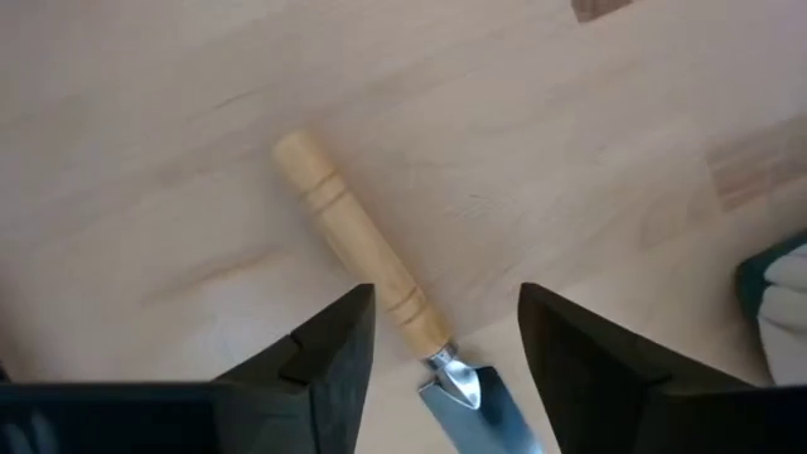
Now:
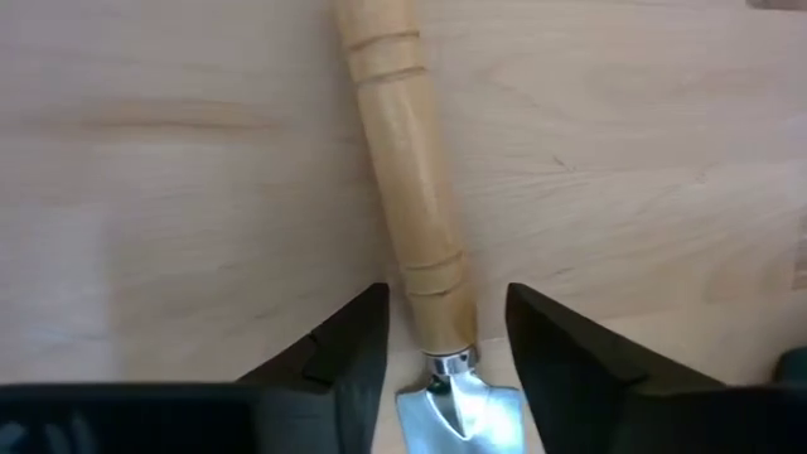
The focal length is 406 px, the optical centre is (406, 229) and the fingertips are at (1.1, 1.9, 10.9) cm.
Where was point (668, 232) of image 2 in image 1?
[587, 210]
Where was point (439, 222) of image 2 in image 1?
[390, 279]
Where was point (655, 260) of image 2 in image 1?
[584, 234]
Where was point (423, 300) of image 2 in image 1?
[402, 328]
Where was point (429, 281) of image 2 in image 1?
[398, 317]
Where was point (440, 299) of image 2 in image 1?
[409, 326]
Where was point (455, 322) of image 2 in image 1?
[426, 333]
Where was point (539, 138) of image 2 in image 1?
[452, 185]
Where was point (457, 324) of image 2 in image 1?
[427, 334]
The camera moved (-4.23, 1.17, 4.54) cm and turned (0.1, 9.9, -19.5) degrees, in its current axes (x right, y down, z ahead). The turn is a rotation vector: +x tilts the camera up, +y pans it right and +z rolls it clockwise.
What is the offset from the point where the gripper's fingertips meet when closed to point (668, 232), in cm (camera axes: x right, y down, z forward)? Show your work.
In image 1: (587, 210)
Lens distortion: small
With the camera's turn undone = (587, 210) rotated by (-0.1, -9.9, 19.5) degrees = (506, 258)
Shift in x = 506 - 668 = -162 px
Pixels from centre = 506 - 406 = 100 px
Depth = (focal length · move right - pixels from centre · move ahead) / shift = (406 · (-4.23) - 100 · 4.54) / (-162) = (-1717.38 - 454) / (-162) = -2171.38 / (-162) = 13.4 cm
Right of the camera ≈ 8.8 cm
Down from the camera ≈ 0.1 cm
Offset = (right, down, depth) - fingertips = (8.8, 0.1, 13.4) - (1.1, 1.9, 10.9) = (7.7, -1.8, 2.5) cm
Between the fingers? no
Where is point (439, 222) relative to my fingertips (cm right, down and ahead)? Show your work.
In image 1: (390, 279)
Lens distortion: small
With the camera's turn undone = (390, 279) rotated by (-0.1, -9.9, 19.5) degrees = (303, 261)
Shift in x = 303 - 439 = -136 px
Pixels from centre = 303 - 406 = -103 px
Depth = (focal length · move right - pixels from centre · move ahead) / shift = (406 · (-4.23) - (-103) · 4.54) / (-136) = (-1717.38 - (-467.62)) / (-136) = -1249.76 / (-136) = 9.2 cm
Right of the camera = (x - centre x) · depth / focal length = (439 - 406) · 9.2 / 406 = 0.7 cm
Down from the camera = (y - centre y) · depth / focal length = (222 - 229) · 9.2 / 406 = -0.2 cm
Offset = (right, down, depth) - fingertips = (0.7, -0.2, 9.2) - (1.1, 1.9, 10.9) = (-0.4, -2.1, -1.7) cm
Between the fingers? no
